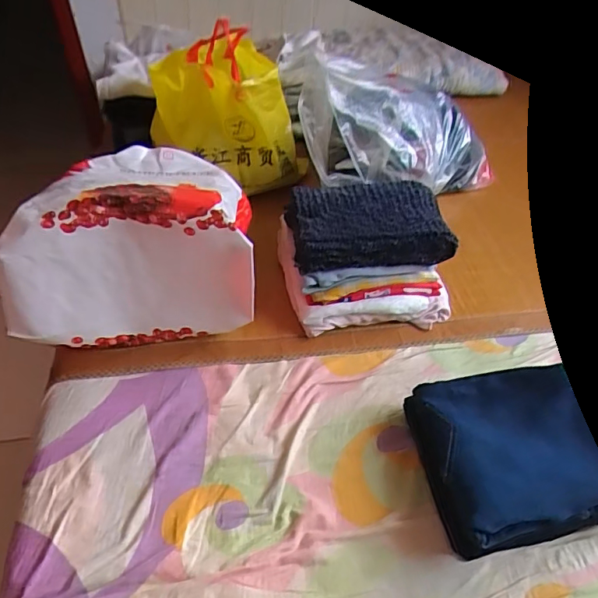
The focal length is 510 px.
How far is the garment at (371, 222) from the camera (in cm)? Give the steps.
Opposite edges: (294, 248), (457, 237)
Actual size ≈ 31.2 cm
Size in the image = sqrt((457 - 294)^2 + (248 - 237)^2) = 163 px
Depth = focal length * actual size / size in the image = 510 * 31.2 / 163 = 97.6 cm
